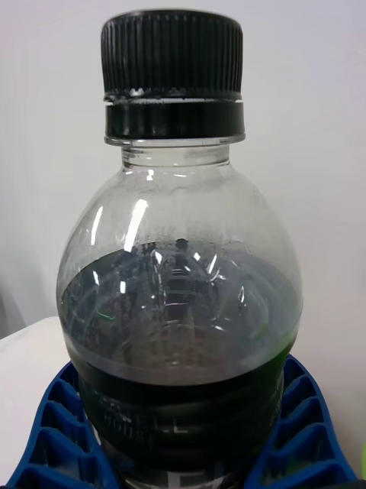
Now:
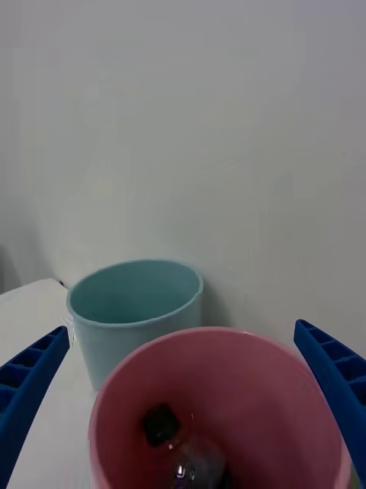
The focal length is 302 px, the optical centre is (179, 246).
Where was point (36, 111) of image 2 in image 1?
[32, 164]
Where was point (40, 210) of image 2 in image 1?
[39, 252]
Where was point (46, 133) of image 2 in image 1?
[42, 183]
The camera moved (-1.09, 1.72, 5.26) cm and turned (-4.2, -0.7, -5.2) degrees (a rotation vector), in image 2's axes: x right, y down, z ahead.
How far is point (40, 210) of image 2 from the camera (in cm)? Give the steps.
Same point in image 1: (39, 252)
Lens distortion: small
Without the rotation = (39, 252) rotated by (4.2, 0.7, 5.2) degrees = (44, 217)
Parallax in y = 217 - 210 = 7 px, too small to triangulate
Depth ≈ 84.2 cm
